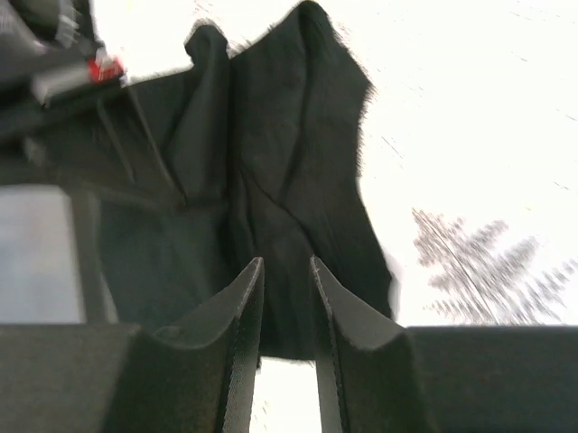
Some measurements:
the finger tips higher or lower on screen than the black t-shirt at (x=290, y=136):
lower
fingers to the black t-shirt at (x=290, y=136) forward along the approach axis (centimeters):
13.0
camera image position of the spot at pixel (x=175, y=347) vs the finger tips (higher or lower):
lower
